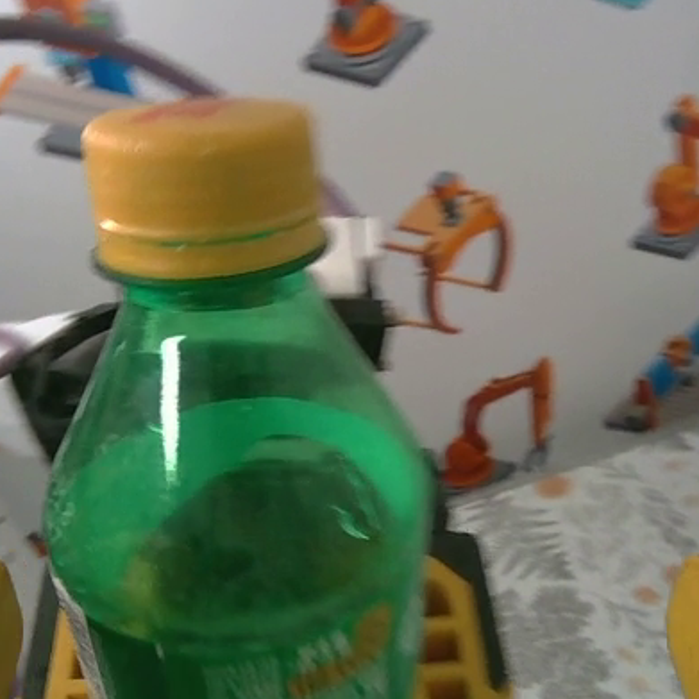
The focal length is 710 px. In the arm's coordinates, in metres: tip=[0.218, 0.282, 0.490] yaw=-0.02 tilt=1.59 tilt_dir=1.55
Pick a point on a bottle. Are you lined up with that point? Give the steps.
Bottle: at (240, 517)
Going straight down, the gripper lands at: (344, 593)
Offset right in the image: about -0.010 m
Offset up in the image: about 0.002 m
Image right, in the arm's axes = (cos(yaw), sin(yaw)) = (cos(-0.02), sin(-0.02)) = (1.000, -0.020)
Image up, in the arm's axes = (-sin(yaw), cos(yaw)) = (0.020, 1.000)
Move = offset right * image right + offset up * image up = -0.010 * (1.000, -0.020) + 0.002 * (0.020, 1.000) = (-0.010, 0.002) m
New position = tip + move = (0.218, 0.282) + (-0.010, 0.002) = (0.208, 0.284) m
Distance to move = sqrt((-0.010)^2 + 0.002^2) = 0.010 m
Lined up (within 0.02 m)? 0.010 < 0.02, so yes
